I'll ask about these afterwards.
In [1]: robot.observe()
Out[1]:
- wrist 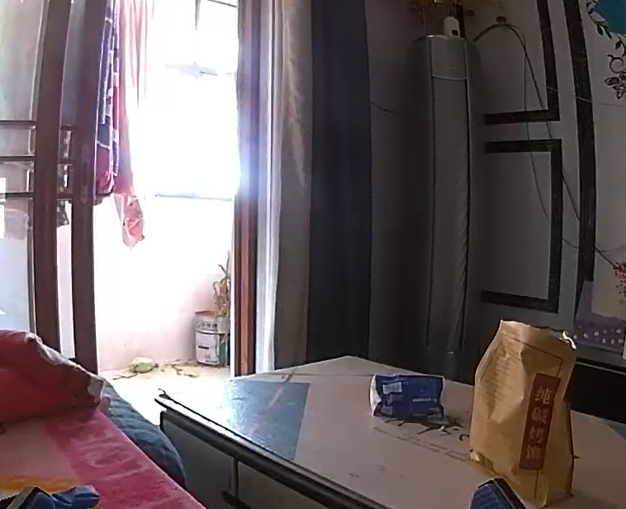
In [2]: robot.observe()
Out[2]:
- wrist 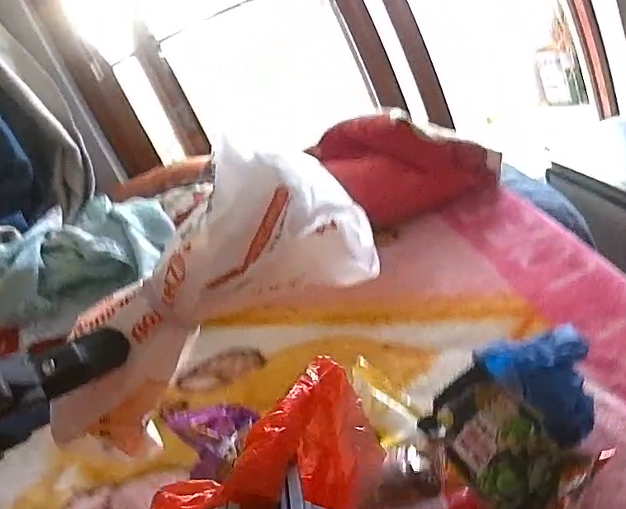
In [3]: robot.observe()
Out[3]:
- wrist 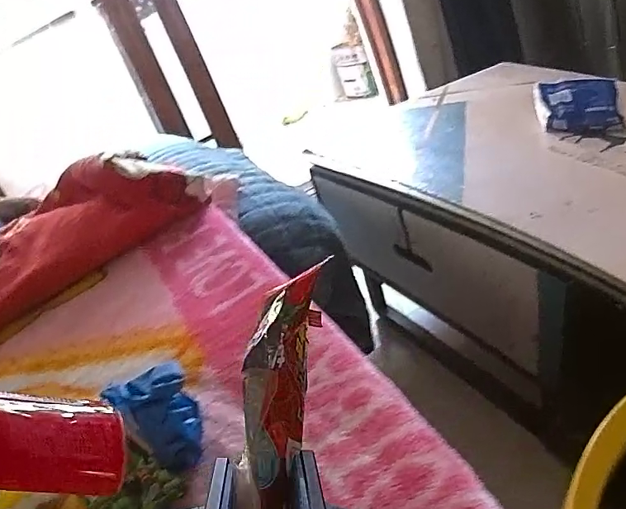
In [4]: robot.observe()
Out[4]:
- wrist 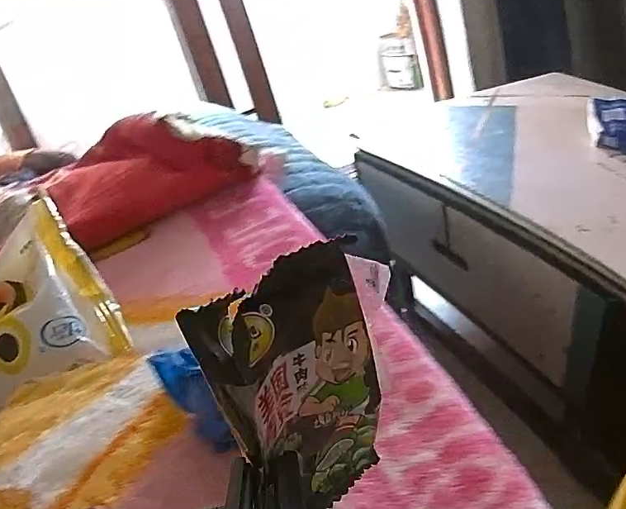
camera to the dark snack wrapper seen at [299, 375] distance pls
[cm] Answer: Approximately 11.0 cm.
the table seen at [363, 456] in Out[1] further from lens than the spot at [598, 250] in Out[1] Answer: no
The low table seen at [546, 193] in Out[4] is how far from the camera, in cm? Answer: Somewhere near 69.2 cm.
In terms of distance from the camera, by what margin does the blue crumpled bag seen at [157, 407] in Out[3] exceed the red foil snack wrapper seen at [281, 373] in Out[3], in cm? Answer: That's about 12.8 cm.
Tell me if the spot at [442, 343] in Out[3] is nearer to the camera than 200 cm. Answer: yes
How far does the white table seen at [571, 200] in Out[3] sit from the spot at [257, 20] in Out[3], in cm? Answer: Estimated: 215.8 cm.
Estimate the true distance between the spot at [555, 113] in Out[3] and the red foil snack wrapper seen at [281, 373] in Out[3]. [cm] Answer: Best guess: 87.2 cm.
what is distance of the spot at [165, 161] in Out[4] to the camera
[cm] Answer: 54.6 cm from the camera.
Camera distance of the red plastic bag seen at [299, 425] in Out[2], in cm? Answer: Its depth is about 11.5 cm.
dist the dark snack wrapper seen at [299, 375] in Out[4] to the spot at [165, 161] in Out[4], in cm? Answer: Roughly 48.2 cm.
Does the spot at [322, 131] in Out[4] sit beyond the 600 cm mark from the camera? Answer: no
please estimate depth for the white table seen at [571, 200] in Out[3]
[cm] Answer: 62.8 cm from the camera.
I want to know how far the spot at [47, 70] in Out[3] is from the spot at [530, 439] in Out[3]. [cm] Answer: Looks like 166.4 cm.
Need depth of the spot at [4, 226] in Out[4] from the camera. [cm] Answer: I'd say 54.9 cm.
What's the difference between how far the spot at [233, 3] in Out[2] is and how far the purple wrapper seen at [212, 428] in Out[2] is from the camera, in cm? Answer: My estimate is 120.2 cm.
